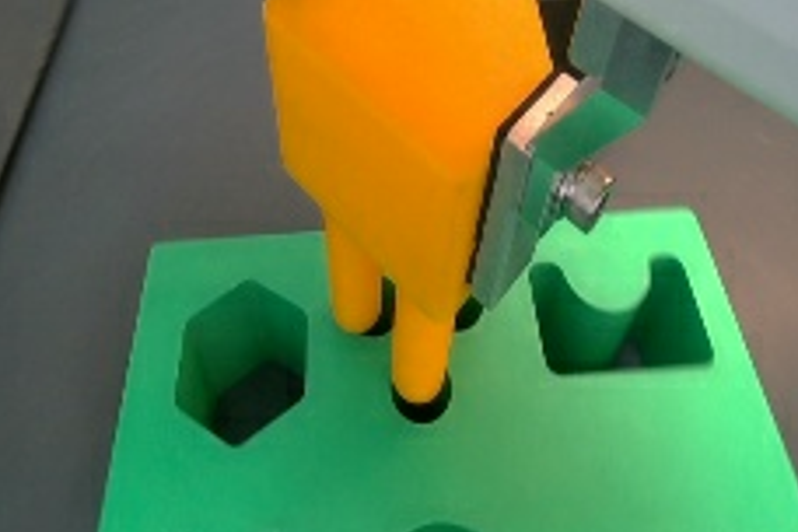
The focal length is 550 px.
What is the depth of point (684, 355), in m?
0.214
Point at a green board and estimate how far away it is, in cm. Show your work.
Position in the image: (607, 467)
Edges: (113, 469), (789, 469)
Apparent span = 789 - 113 = 676 px
Physical span ≈ 22.5 cm
Depth = focal length * physical span / apparent span = 550 * 22.5 / 676 = 18.3 cm
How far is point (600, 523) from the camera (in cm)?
17.2
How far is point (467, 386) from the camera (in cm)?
19.5
